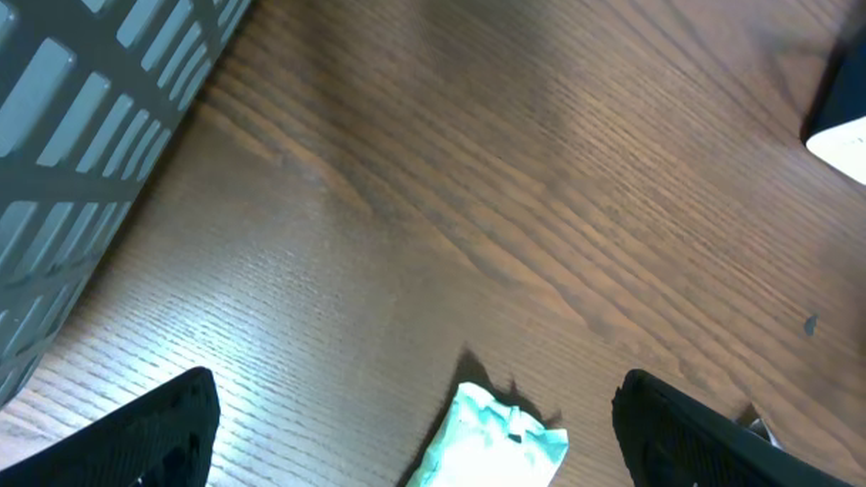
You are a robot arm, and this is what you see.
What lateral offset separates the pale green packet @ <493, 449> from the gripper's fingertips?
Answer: 0.05 metres to the right
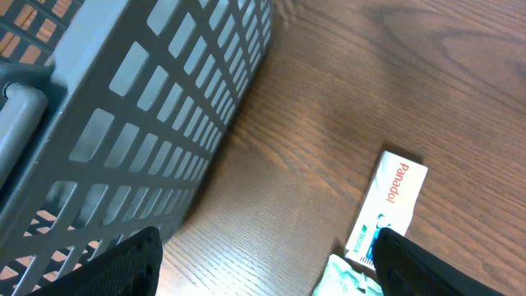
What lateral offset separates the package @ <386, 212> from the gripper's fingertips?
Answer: 0.14 metres to the right
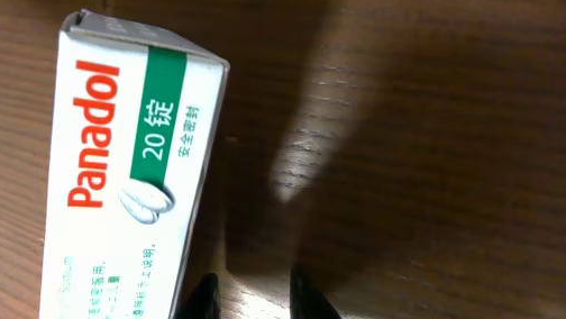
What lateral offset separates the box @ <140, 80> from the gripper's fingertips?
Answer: 0.02 metres to the left
